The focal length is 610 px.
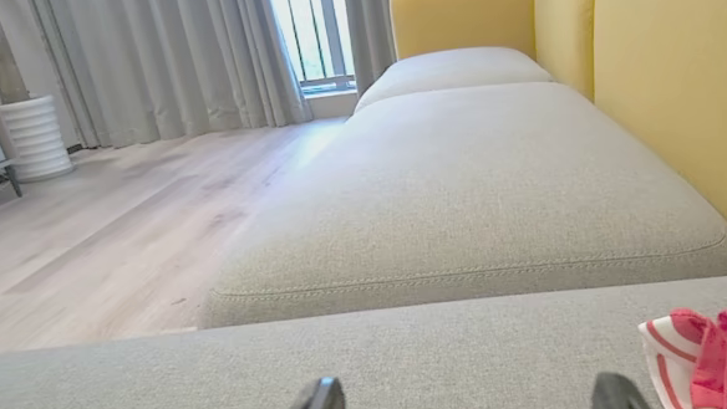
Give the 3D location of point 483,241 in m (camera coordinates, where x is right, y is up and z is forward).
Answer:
(0.114, -0.034, 0.586)

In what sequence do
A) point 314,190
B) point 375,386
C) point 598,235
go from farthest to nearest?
1. point 314,190
2. point 598,235
3. point 375,386

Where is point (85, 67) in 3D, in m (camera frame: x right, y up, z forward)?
(-1.500, 0.713, 3.853)

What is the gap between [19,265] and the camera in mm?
2000

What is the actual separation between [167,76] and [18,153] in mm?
960

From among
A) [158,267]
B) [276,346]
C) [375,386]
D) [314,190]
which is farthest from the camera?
[158,267]

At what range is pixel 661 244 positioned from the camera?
0.545 metres

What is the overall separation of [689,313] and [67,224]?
2.417 meters

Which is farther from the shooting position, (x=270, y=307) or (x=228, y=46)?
(x=228, y=46)

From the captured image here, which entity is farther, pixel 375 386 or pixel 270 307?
pixel 270 307

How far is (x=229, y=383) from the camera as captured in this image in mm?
345

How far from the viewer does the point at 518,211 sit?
0.621 meters

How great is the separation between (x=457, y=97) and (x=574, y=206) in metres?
0.749

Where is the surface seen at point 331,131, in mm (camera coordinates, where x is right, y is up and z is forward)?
(-150, 360, 3383)

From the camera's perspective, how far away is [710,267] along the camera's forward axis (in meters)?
0.534

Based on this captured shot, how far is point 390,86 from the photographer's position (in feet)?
6.153

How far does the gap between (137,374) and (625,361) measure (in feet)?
0.940

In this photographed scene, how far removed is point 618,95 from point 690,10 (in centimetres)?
44.0

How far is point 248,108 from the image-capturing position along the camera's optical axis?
12.479ft

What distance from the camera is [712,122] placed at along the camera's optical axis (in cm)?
69.4

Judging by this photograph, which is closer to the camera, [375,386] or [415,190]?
[375,386]

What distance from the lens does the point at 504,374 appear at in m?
0.301

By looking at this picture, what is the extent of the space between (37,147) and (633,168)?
3080 millimetres
